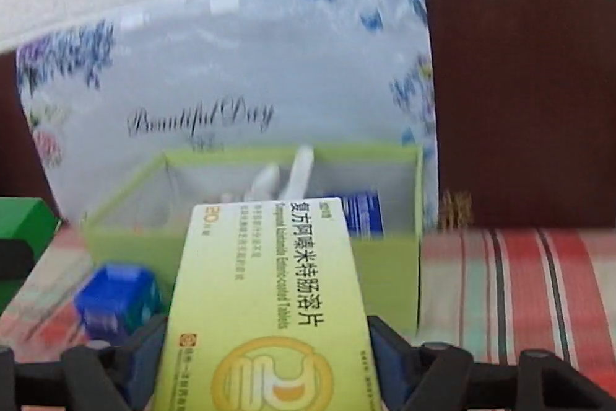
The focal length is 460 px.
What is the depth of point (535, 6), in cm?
32.9
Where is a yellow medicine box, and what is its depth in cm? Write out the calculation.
Position in the image: (267, 351)
Opposite edges: (167, 330), (367, 328)
Apparent size = √((367 − 167)² + (330 − 328)²) = 200 px
Physical size ≈ 5.3 cm
Distance from the camera = focal length × physical size / apparent size = 460 × 5.3 / 200 = 12.2 cm
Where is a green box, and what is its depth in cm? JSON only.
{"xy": [391, 268], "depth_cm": 30.1}
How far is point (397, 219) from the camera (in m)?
0.450
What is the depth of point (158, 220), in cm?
49.5
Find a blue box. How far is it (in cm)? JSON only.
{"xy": [119, 298], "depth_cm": 33.9}
